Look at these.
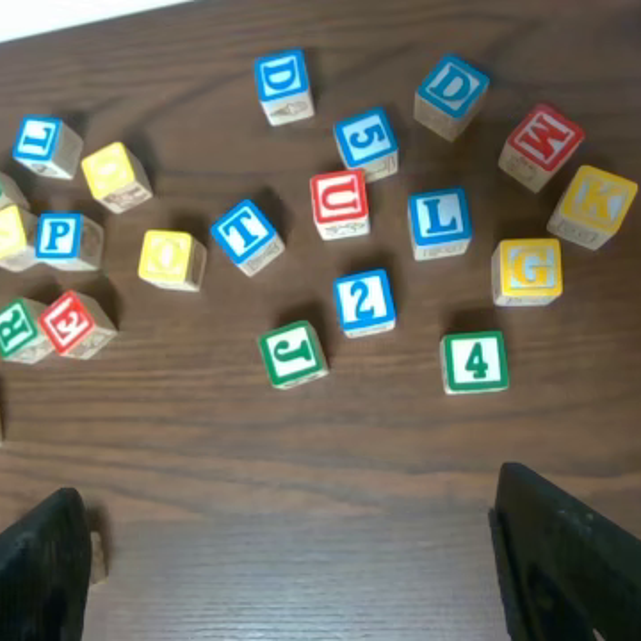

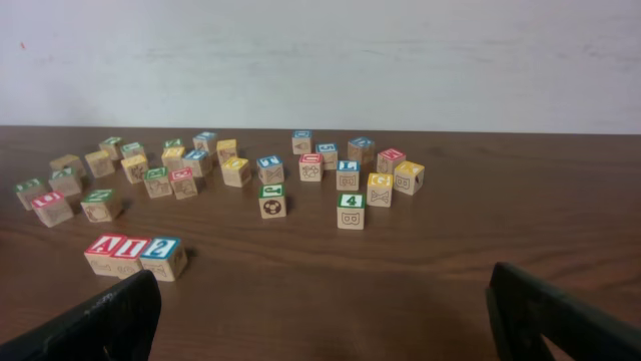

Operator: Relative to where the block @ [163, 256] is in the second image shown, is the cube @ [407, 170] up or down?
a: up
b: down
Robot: a
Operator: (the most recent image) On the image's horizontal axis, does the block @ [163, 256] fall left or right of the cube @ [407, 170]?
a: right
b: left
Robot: b
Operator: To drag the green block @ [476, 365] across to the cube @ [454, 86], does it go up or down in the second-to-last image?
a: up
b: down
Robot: a
